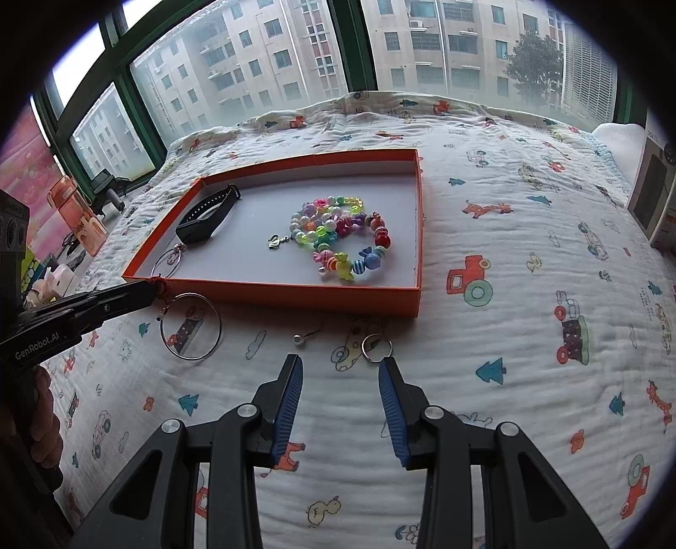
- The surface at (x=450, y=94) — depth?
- The surface at (x=450, y=94) sits about 14.2 inches away.
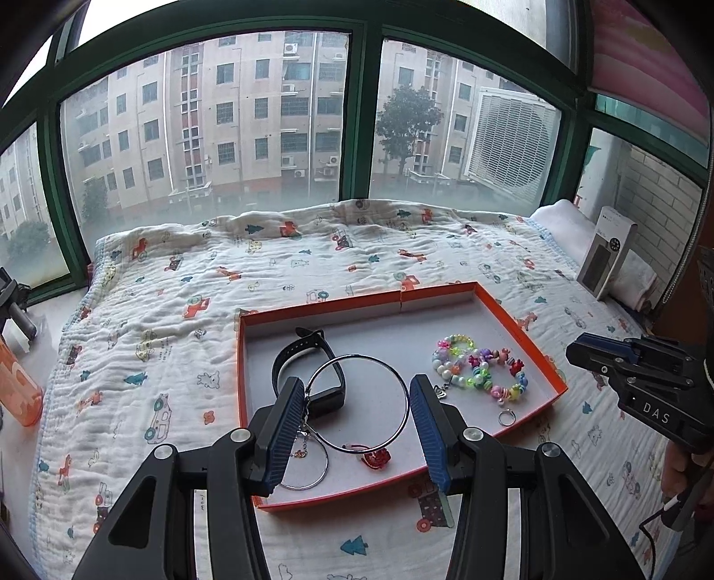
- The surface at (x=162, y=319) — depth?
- The surface at (x=162, y=319) sits about 11.2 inches away.
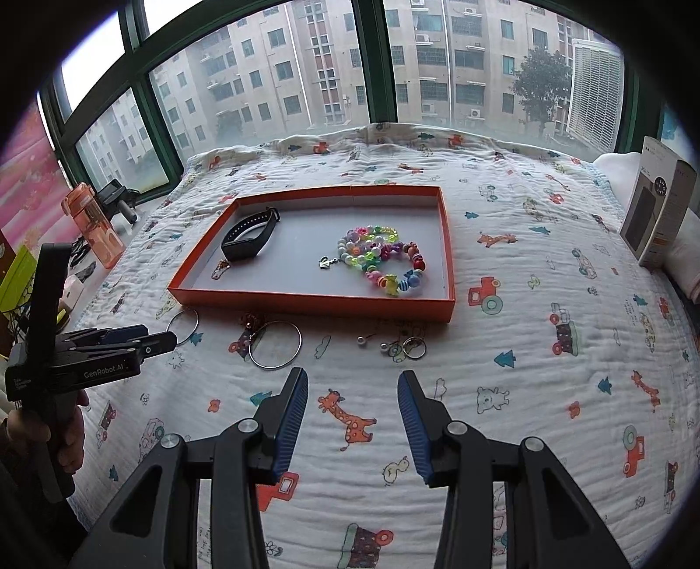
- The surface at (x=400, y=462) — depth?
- The surface at (x=400, y=462) sits about 6.0 inches away.
